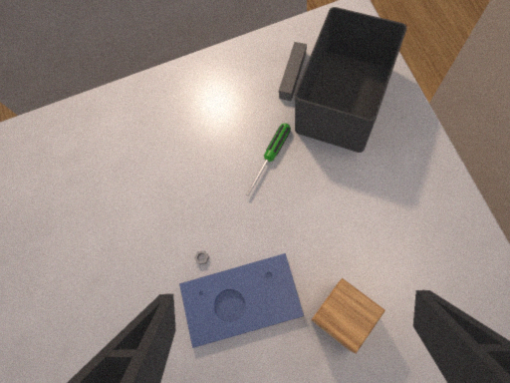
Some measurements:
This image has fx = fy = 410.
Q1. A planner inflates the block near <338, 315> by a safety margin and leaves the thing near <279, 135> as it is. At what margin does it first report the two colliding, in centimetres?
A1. Roughly 13 cm

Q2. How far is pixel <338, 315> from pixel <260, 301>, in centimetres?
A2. Roughly 8 cm

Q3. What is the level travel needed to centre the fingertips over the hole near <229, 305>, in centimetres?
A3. Roughly 7 cm

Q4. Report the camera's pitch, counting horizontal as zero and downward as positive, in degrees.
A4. Roughly 71 deg

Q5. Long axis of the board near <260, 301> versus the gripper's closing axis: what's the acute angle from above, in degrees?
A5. Roughly 14 deg

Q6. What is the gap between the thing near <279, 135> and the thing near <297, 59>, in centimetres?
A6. Roughly 3 cm

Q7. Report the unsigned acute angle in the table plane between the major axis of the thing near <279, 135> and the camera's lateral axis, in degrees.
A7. Roughly 61 deg

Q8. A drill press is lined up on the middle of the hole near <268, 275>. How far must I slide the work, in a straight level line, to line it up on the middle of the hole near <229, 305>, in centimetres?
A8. Roughly 5 cm

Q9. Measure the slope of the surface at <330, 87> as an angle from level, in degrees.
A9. Roughly 0 deg

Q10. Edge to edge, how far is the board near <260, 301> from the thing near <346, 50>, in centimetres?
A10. Roughly 13 cm

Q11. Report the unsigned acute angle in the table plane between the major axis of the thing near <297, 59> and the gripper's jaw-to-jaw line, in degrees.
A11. Roughly 72 deg

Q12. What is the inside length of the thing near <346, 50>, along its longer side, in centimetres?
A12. Roughly 11 cm

